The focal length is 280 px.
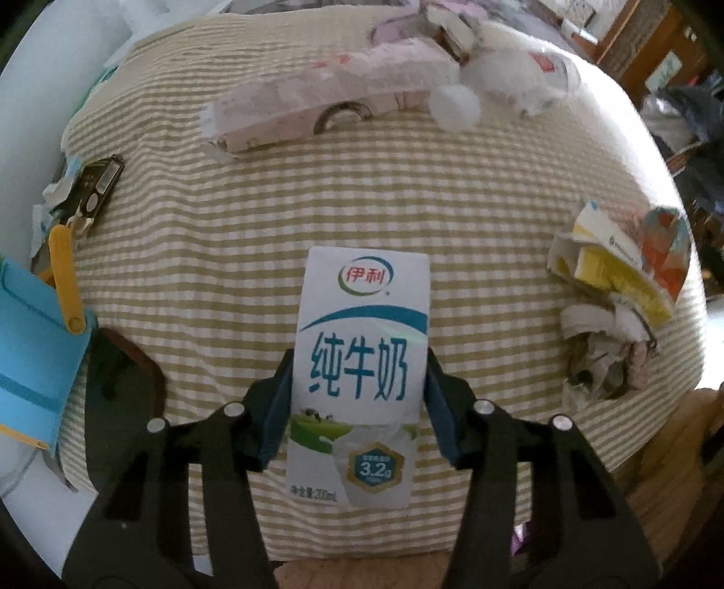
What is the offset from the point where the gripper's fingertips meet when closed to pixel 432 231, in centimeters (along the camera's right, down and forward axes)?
(4.1, -6.5, 2.3)

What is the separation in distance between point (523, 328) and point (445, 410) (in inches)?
3.67

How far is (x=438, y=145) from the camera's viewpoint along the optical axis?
0.542 ft

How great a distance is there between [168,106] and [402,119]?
0.202m

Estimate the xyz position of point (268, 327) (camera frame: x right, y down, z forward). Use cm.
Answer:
(-4.9, 2.3, 14.1)

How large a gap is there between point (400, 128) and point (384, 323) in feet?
0.450

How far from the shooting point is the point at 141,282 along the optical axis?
143mm

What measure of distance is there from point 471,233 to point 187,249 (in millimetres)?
173

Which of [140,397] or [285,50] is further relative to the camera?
[285,50]

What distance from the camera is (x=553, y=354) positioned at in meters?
0.139

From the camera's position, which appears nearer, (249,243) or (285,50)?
(249,243)

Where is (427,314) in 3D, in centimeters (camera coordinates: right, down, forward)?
(2.6, 1.2, 10.6)

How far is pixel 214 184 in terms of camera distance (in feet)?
0.518

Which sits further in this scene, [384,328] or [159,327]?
[159,327]

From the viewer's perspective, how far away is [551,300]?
146 mm

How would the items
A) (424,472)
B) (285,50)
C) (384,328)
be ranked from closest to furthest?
(384,328), (424,472), (285,50)

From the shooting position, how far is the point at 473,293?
14.6 cm

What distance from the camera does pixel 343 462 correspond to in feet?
0.303

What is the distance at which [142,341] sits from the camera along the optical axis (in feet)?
0.445

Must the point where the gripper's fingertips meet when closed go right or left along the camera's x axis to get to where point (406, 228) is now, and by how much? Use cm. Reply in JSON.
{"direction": "right", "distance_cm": 2.6}

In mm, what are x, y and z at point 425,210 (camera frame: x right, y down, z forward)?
(38, -43, 155)

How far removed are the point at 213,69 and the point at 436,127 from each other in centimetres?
21.4

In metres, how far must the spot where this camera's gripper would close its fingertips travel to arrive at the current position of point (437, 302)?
0.051

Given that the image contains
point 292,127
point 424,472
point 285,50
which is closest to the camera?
point 424,472

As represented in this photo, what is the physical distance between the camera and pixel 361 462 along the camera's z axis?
0.092m

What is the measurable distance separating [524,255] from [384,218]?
0.298 feet

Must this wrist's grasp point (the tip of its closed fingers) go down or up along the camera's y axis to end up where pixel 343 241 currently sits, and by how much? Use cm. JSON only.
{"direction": "up", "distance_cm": 5.8}
